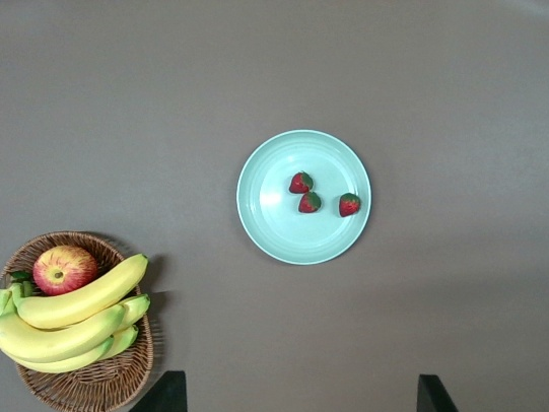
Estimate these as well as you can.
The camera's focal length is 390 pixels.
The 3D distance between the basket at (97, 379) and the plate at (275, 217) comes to 37.4 centimetres.
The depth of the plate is 60.1 centimetres.
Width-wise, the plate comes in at 20.1 centimetres.
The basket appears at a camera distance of 60.6 centimetres.
